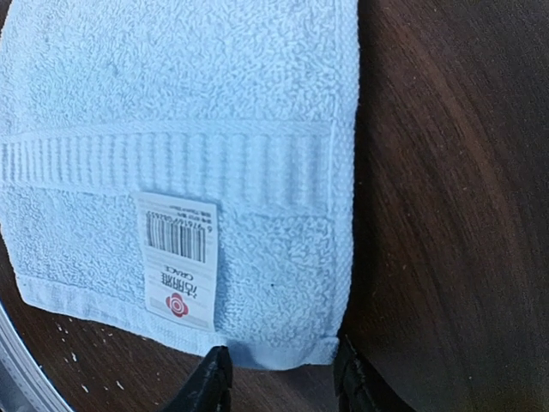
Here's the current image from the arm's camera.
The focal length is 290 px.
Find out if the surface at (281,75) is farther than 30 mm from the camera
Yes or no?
yes

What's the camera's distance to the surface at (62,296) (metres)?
Its depth is about 0.104 m.

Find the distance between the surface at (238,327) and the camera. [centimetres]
The surface at (238,327) sits about 8.7 cm away.

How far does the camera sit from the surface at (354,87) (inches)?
It's about 2.7 in away.

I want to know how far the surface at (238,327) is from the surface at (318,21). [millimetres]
That's roughly 93 mm.

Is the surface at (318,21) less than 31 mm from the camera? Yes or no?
no

